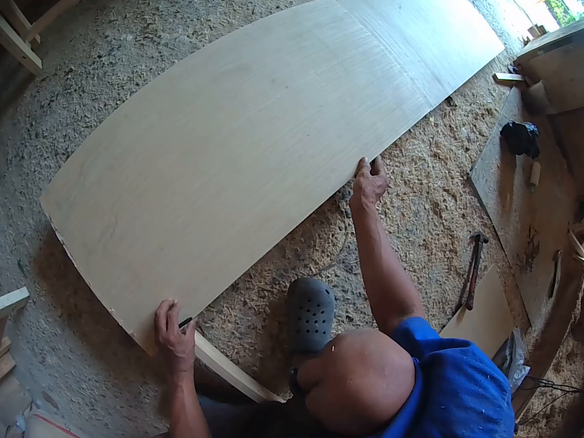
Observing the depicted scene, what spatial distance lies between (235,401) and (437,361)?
0.552 m

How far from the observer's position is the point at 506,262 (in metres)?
0.801

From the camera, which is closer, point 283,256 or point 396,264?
point 396,264

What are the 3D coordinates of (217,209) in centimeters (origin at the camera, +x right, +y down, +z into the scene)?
(-15.1, -2.0, 50.6)

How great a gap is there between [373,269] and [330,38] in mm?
595

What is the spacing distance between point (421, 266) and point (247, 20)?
2.996ft

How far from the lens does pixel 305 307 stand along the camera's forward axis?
0.558m

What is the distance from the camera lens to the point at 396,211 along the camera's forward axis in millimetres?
672

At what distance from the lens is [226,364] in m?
0.522

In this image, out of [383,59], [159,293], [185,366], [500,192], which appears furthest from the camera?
[500,192]

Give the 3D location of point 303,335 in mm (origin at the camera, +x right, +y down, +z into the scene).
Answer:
(24, 270, 546)

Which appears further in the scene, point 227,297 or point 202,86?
point 227,297

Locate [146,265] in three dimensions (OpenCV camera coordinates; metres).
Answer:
(-0.309, 0.095, 0.470)

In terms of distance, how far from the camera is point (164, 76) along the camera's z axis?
1.537ft

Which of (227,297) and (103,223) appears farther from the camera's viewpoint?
(227,297)

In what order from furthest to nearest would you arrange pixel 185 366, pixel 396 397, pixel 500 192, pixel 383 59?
1. pixel 500 192
2. pixel 383 59
3. pixel 185 366
4. pixel 396 397

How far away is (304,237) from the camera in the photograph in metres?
0.625

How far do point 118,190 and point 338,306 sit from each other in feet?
1.984

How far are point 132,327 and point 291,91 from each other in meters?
0.649

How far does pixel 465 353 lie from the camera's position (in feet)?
0.625

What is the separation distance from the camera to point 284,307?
61.8cm

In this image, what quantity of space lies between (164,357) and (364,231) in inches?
18.69

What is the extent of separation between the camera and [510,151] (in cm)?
79.7
